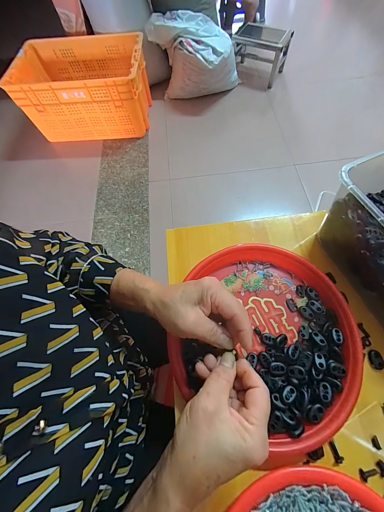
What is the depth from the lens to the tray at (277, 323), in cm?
30.2
